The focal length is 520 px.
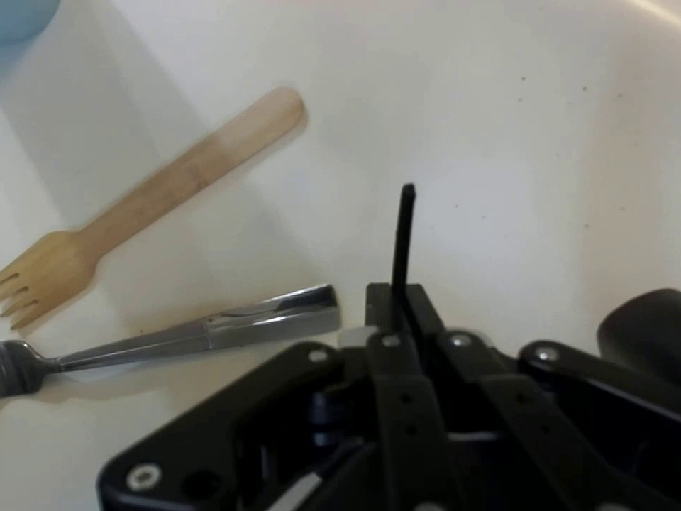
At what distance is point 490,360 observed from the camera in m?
0.122

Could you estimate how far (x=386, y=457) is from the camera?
0.081 m

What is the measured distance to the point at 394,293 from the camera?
0.162 m

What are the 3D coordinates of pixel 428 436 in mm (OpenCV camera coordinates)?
(15, 30, 89)

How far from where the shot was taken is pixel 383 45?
0.190m

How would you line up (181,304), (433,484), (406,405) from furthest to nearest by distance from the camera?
(181,304)
(406,405)
(433,484)

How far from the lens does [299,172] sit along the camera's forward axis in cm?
20.0

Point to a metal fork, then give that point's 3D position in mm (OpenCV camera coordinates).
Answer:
(128, 347), at (-88, 38, 209)

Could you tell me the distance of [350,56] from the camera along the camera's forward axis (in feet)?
0.628

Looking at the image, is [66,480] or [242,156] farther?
[66,480]

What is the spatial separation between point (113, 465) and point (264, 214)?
129 millimetres

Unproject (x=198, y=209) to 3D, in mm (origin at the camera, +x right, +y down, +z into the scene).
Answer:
(-56, -18, 203)

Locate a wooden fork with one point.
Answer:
[157,199]

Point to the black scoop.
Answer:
(404, 233)

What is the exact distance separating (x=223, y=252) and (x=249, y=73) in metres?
0.069

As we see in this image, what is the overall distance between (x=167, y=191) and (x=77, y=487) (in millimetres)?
141

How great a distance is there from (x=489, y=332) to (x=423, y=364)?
0.082m

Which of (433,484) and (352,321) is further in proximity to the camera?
(352,321)

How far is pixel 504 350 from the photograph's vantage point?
0.210 meters

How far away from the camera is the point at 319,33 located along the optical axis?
0.190m
